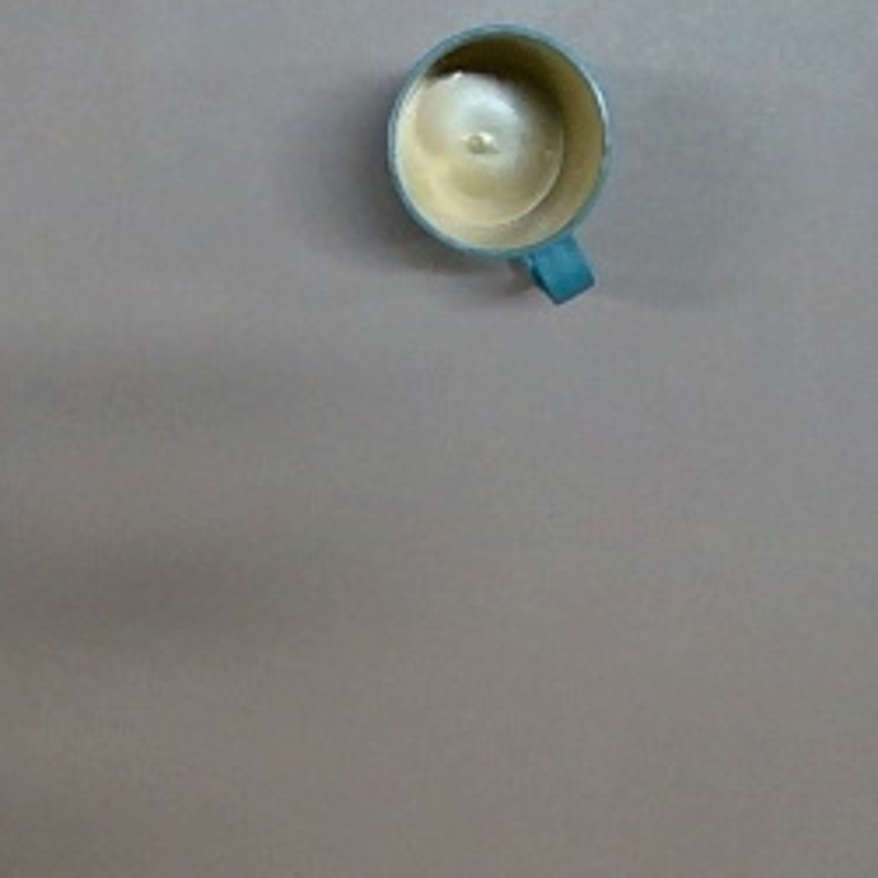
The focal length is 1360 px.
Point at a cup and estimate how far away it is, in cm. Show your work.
Location: (498, 131)
Edge pixels: (483, 257), (514, 25)
Apparent size = √((514 − 483)² + (257 − 25)²) = 234 px
Actual size ≈ 9.4 cm
Depth = focal length × actual size ÷ apparent size = 1360 × 9.4 ÷ 234 = 54.6 cm
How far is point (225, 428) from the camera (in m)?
0.618
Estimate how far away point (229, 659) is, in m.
0.640
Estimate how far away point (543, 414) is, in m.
0.611
